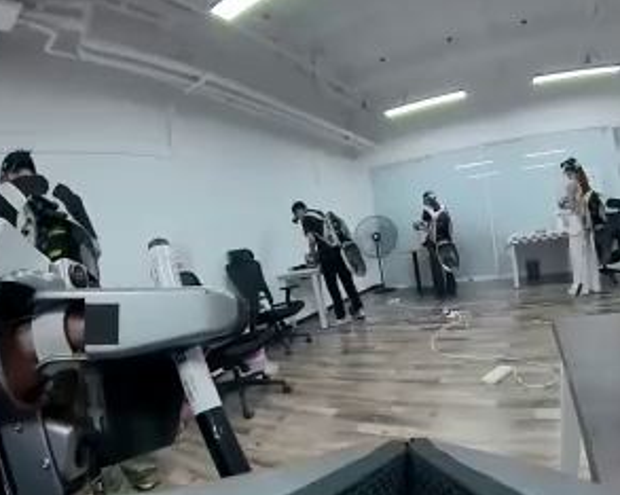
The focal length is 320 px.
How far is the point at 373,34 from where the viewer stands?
3761 mm

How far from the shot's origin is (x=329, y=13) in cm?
338.3

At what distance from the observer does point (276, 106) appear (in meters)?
3.760

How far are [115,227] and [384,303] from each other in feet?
10.877

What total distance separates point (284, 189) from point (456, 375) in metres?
3.234

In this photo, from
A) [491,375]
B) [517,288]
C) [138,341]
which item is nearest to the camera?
[138,341]

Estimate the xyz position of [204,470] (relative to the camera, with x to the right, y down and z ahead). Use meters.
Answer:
(-0.614, 1.117, 1.479)

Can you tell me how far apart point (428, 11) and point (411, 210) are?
298.0 cm

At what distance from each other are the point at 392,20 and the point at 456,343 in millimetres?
3792

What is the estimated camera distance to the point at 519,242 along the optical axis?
148.35 inches

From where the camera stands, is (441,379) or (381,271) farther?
(381,271)

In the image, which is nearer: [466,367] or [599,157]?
[466,367]

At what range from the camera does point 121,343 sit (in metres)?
0.132

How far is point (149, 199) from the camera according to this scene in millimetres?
2966

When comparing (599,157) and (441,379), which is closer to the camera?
(441,379)

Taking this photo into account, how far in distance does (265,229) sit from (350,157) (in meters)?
2.387

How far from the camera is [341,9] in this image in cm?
331.3

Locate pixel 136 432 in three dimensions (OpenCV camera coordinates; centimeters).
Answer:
(-10.0, 9.6, 15.9)

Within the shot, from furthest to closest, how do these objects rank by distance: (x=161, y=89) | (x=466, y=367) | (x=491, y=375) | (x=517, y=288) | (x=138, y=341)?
1. (x=517, y=288)
2. (x=161, y=89)
3. (x=466, y=367)
4. (x=491, y=375)
5. (x=138, y=341)

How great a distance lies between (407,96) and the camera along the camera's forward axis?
4.930 metres

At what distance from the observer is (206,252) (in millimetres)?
3342

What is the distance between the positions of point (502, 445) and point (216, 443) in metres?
1.492

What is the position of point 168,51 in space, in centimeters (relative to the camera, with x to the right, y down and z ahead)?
(-148.8, -192.1, 304.7)
